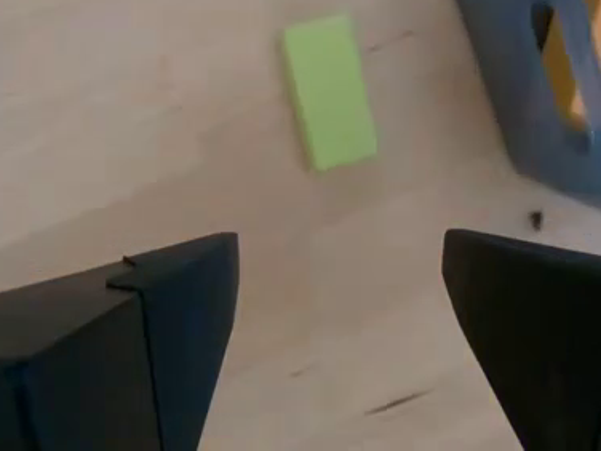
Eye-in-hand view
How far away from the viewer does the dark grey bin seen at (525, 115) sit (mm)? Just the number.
221
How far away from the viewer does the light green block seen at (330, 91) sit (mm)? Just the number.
215
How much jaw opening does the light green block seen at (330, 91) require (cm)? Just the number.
3.2
